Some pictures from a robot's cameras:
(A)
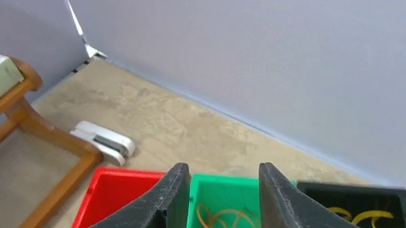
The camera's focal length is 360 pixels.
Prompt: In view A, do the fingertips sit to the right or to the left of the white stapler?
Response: Right.

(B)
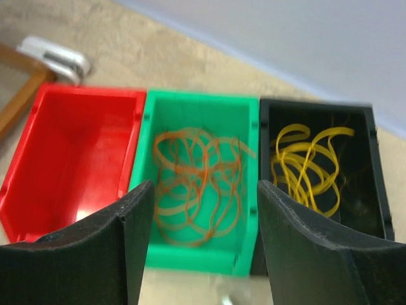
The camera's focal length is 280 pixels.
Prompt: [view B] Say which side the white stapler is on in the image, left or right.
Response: Left.

